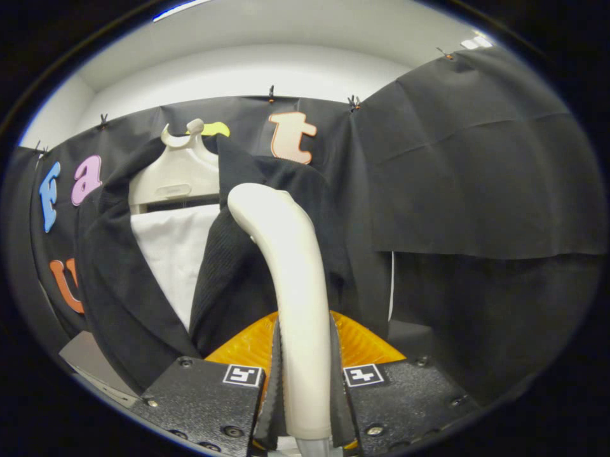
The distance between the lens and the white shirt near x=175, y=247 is eighteen centimetres.
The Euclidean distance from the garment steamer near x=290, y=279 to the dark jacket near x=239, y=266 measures ten centimetres.
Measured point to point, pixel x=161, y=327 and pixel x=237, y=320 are nine centimetres apart.
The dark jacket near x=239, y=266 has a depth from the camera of nineteen centimetres.
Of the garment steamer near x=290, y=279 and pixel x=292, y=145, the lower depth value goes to the garment steamer near x=290, y=279.
